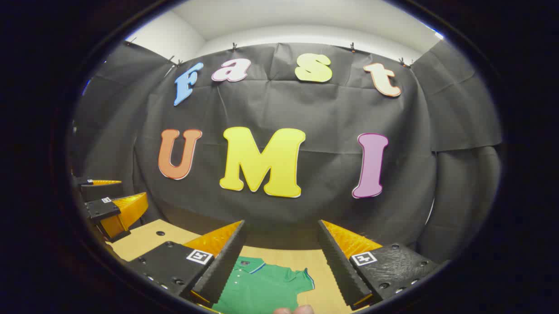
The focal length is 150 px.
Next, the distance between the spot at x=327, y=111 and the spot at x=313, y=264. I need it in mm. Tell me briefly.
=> Roughly 801 mm.
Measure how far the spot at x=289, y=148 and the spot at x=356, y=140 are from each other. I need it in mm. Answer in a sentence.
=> The distance is about 296 mm.
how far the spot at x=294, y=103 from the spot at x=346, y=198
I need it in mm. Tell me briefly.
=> About 531 mm.
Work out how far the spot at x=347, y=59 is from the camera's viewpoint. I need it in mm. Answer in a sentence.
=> The spot at x=347, y=59 sits about 684 mm away.
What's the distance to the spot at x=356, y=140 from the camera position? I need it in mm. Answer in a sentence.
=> The spot at x=356, y=140 sits about 568 mm away.
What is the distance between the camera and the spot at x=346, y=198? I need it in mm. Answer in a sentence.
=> It's 528 mm away.
